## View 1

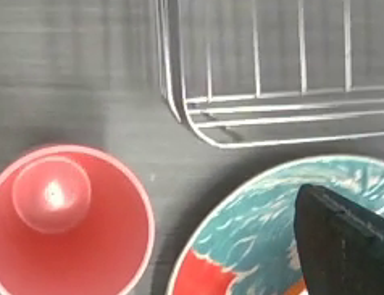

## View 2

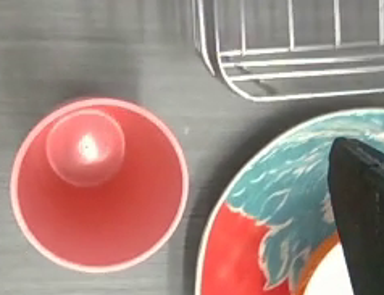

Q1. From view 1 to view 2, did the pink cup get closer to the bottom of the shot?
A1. no

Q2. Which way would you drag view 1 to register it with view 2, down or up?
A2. up

